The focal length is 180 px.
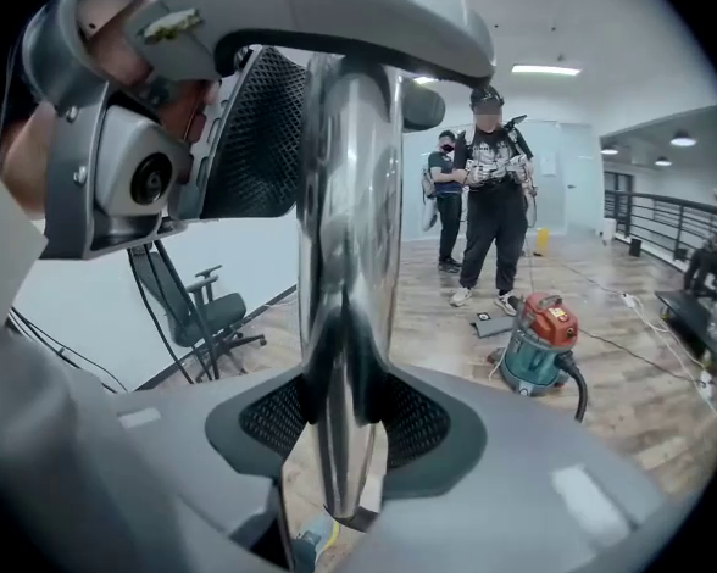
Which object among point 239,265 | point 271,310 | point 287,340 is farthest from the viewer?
point 271,310

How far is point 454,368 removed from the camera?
38.29 inches

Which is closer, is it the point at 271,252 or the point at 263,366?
the point at 263,366

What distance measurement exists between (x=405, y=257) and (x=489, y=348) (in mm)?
2187

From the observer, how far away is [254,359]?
1318mm

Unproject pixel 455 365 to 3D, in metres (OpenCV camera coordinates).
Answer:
(0.572, 0.469, 0.994)

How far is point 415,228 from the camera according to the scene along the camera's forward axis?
4119 millimetres

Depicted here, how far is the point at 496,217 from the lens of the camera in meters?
1.102

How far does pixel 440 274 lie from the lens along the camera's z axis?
2169 millimetres

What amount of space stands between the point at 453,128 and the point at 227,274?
4.747 meters

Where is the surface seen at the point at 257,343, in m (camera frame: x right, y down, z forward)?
(-0.898, 0.522, 1.508)

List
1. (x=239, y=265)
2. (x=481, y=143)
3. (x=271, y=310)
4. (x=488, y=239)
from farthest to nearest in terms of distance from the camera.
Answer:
(x=271, y=310)
(x=239, y=265)
(x=488, y=239)
(x=481, y=143)

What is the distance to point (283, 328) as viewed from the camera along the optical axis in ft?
5.532

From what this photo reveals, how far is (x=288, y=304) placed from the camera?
2.183 metres

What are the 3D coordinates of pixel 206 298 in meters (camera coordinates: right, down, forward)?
(-1.417, 0.129, 1.431)

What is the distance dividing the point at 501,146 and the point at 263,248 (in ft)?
7.956

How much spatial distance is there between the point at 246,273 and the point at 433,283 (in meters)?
2.089

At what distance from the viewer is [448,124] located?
2.858 metres

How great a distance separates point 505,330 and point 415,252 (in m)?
2.302

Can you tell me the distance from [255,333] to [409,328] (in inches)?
56.41

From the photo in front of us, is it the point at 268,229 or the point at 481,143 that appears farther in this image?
the point at 268,229

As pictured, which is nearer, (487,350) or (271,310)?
(487,350)

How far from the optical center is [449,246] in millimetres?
2326
